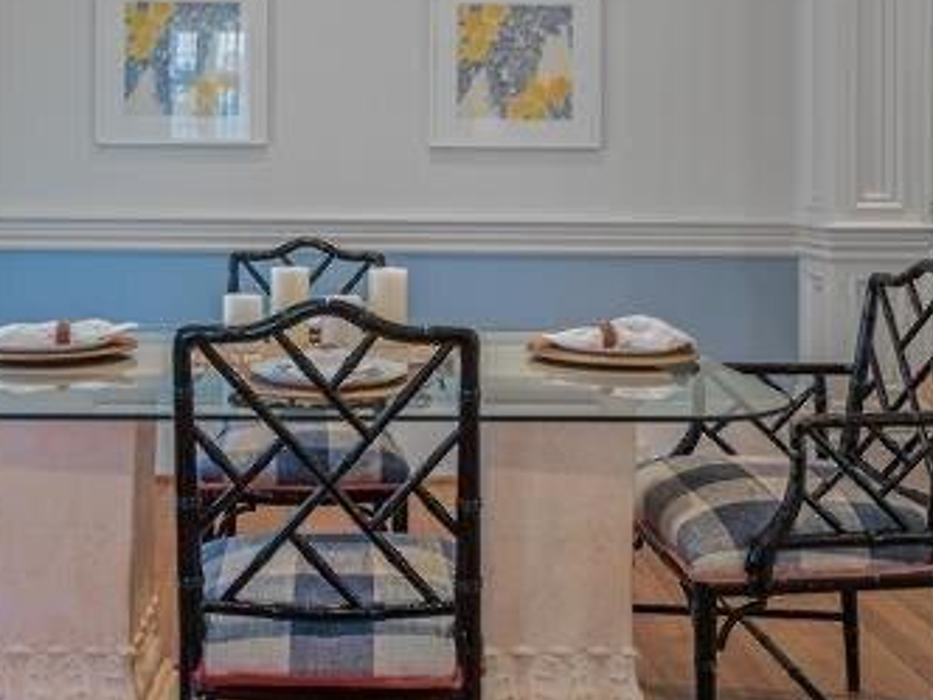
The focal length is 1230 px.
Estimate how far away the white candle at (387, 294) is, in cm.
243.9
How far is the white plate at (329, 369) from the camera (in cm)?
211.7
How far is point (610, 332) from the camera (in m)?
2.373
